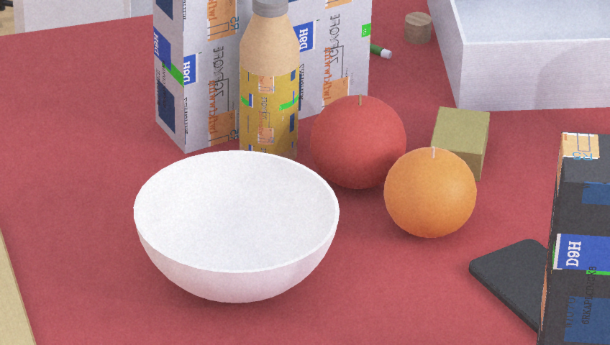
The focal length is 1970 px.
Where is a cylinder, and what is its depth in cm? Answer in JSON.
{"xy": [417, 28], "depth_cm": 185.4}
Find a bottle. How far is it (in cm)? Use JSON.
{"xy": [269, 81], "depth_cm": 164.0}
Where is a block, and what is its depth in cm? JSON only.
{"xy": [462, 135], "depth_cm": 168.7}
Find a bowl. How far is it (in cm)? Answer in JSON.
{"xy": [236, 223], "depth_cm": 160.8}
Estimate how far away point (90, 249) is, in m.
1.594
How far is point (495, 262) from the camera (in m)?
1.578
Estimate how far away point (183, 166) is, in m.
1.590
